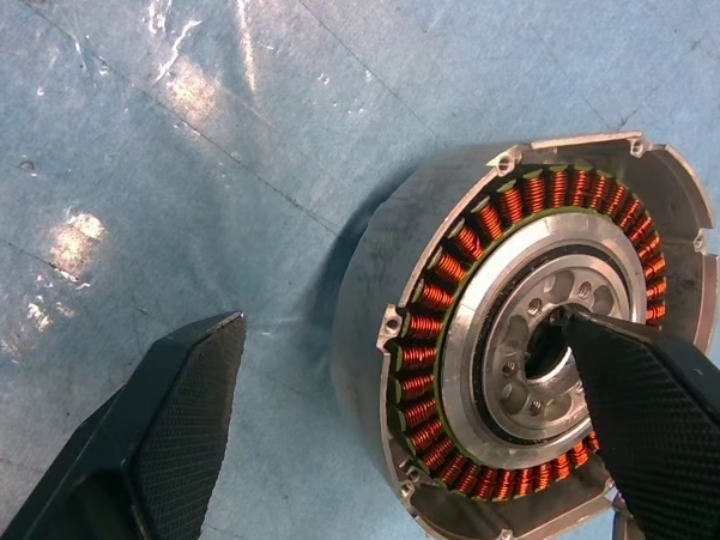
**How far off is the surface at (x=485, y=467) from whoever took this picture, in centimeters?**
12 cm

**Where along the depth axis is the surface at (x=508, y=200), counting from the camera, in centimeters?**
10 cm

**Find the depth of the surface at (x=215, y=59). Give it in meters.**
0.10 m

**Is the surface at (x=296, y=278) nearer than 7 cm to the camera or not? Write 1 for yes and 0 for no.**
0

